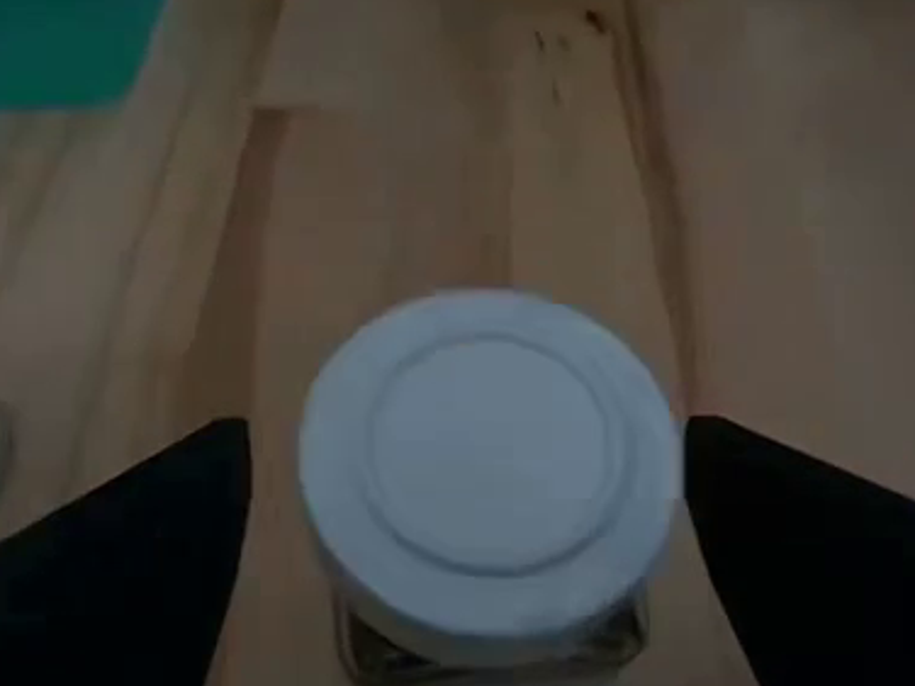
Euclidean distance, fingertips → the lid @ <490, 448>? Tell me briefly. The separation between the fingertips and the lid @ <490, 448> measures 18mm.
